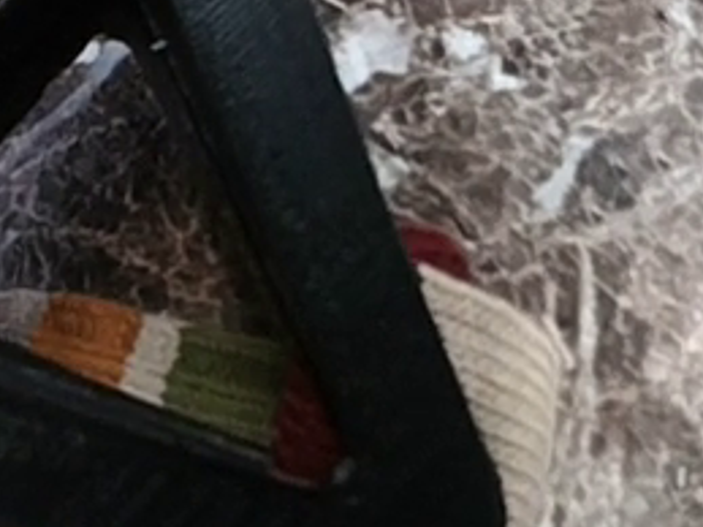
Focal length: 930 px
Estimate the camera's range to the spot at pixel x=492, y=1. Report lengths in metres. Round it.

The depth is 0.12 m.

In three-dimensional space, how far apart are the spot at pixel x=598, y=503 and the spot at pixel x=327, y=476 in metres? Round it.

Around 0.04 m.

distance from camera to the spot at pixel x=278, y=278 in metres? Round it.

That's 0.07 m.

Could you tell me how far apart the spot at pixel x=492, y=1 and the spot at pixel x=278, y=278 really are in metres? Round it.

It comes to 0.06 m.

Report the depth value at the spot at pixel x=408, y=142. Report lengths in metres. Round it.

Somewhere near 0.11 m.

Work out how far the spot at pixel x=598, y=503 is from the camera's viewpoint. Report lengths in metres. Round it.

That's 0.10 m.

